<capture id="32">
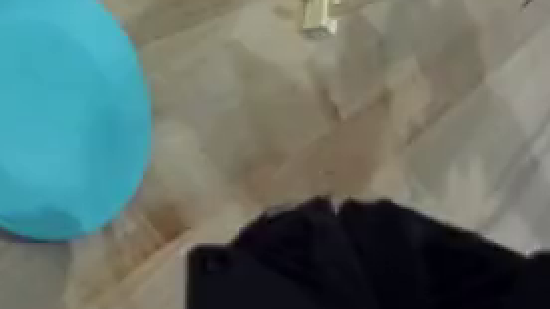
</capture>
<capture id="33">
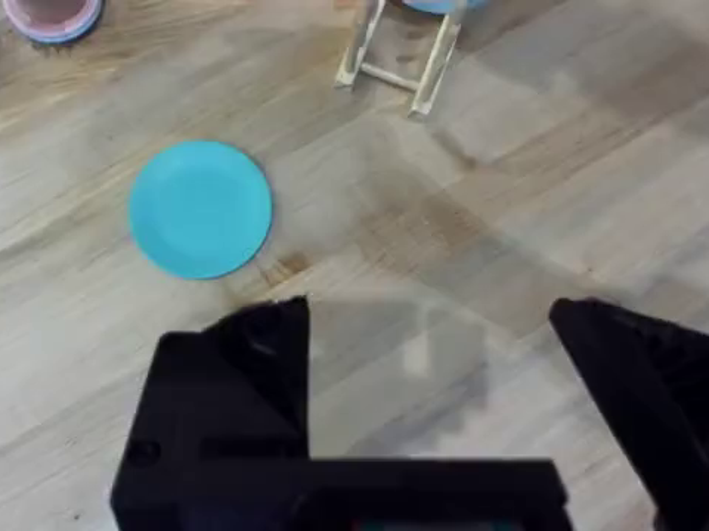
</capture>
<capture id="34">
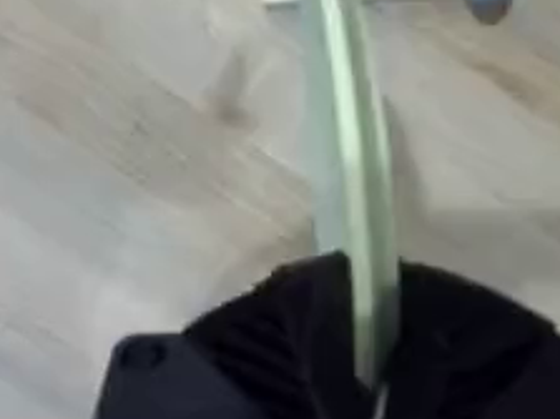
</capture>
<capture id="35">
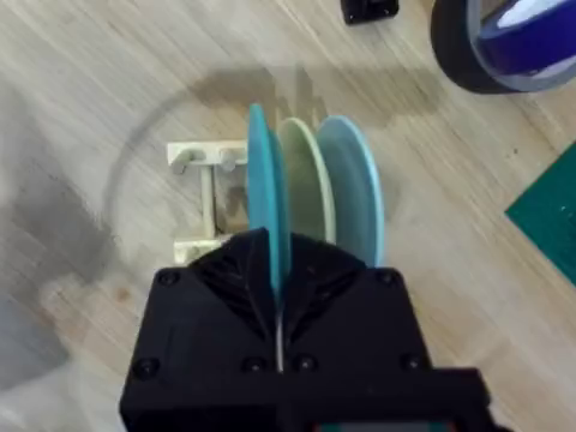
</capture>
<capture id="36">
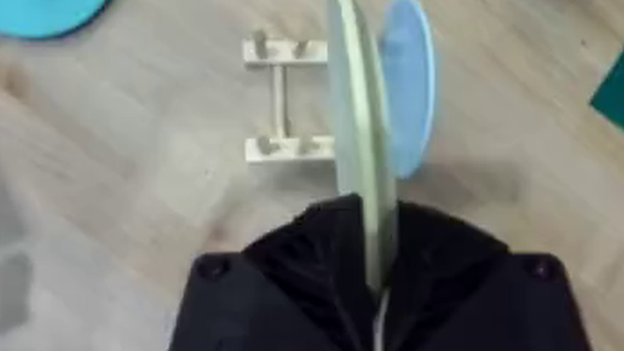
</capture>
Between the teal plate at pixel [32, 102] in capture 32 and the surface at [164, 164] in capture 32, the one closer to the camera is the teal plate at pixel [32, 102] in capture 32.
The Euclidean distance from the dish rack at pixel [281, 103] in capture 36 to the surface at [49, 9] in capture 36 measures 7in.
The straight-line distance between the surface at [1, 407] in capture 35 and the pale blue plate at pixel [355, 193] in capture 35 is 12in.
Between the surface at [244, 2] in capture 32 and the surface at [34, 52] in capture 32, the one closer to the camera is the surface at [34, 52] in capture 32.
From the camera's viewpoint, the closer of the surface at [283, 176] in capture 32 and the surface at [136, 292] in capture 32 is the surface at [136, 292] in capture 32.
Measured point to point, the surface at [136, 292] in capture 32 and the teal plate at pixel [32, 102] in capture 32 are 4in apart.
